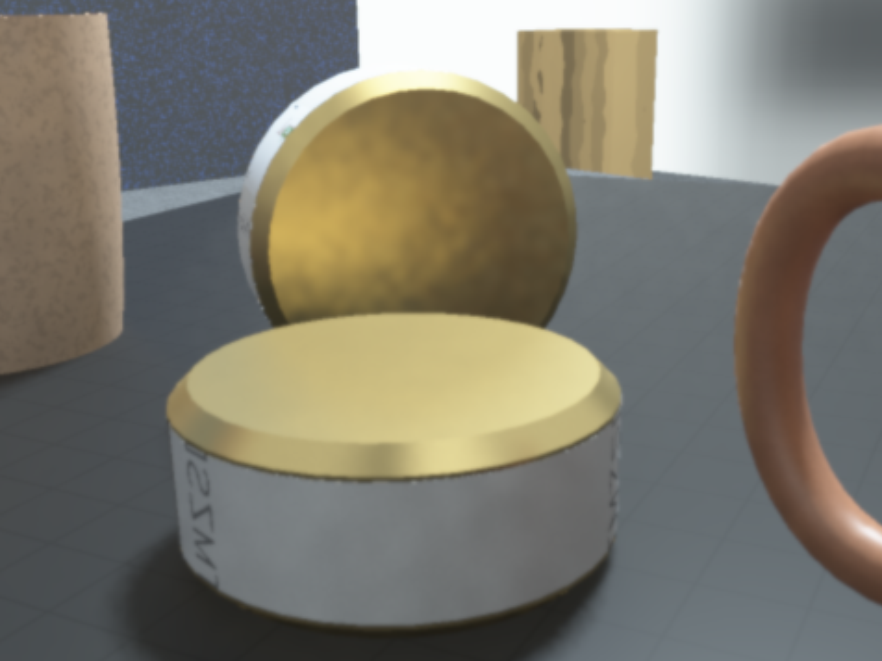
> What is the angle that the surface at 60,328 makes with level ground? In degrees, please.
83°.
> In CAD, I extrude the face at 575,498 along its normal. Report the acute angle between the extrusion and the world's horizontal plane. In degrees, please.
0°.
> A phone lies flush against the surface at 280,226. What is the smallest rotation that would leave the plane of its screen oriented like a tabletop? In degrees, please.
89°.
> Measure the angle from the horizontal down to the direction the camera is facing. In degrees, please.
16°.
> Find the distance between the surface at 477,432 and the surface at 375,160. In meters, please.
0.110 m.
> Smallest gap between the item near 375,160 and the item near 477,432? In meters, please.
0.026 m.
